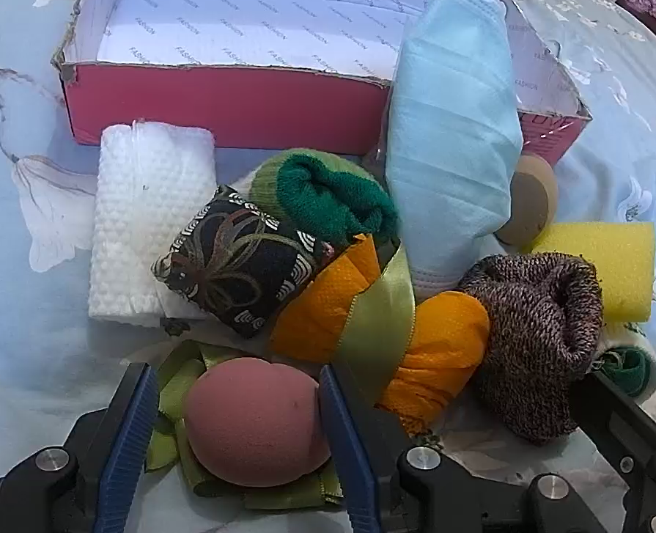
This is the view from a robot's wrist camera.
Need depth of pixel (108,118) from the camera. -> around 165 millimeters
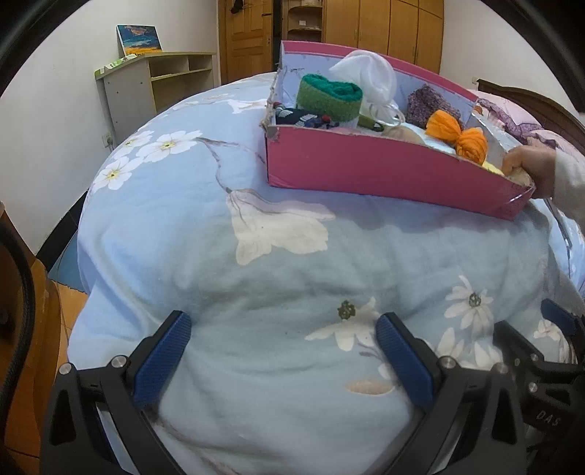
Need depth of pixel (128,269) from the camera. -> around 105 millimeters
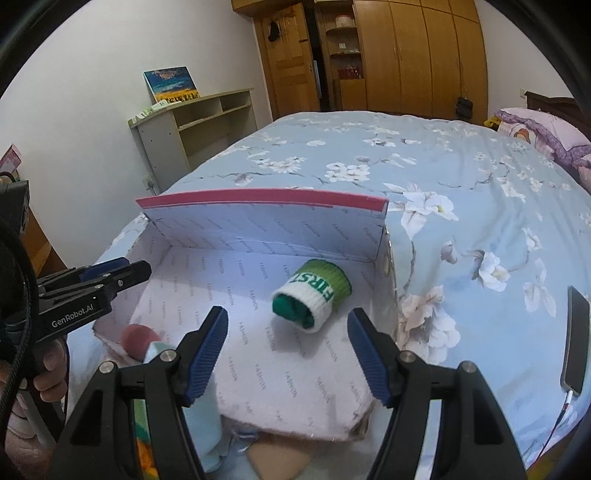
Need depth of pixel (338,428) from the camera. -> around 130 millimeters
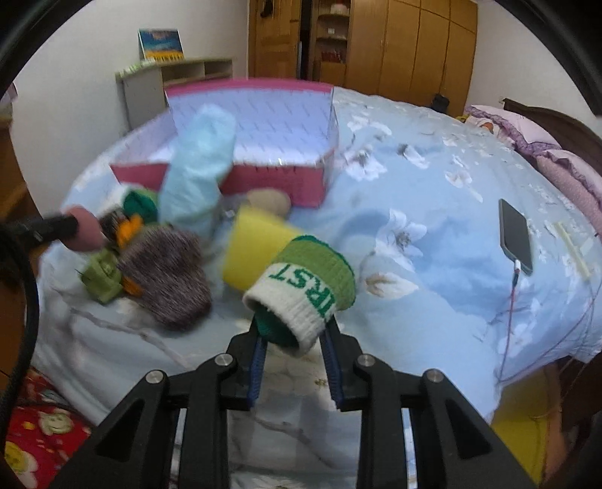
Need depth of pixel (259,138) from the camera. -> around 314 millimeters
